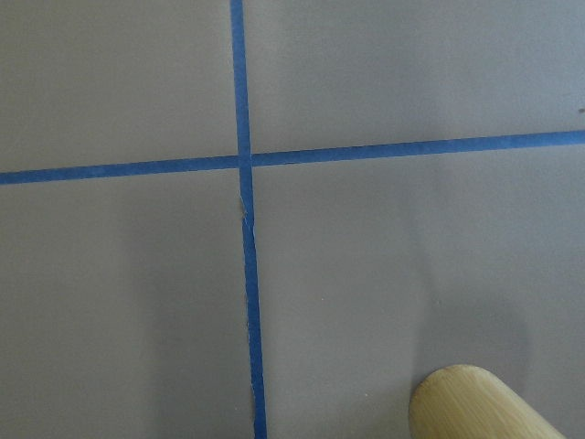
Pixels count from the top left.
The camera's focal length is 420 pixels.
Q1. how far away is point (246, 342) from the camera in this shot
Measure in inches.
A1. The z-distance from the camera to point (246, 342) is 13.3 in.

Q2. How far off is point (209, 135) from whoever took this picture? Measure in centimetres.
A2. The depth of point (209, 135) is 33.8 cm.

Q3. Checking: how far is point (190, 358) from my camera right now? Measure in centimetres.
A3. From the viewpoint of this photo, point (190, 358) is 33.9 cm away.

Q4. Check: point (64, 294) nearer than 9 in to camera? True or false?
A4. false

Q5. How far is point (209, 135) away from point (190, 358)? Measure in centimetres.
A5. Taking depth into account, point (209, 135) and point (190, 358) are 17.9 cm apart.

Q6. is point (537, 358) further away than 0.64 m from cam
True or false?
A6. false

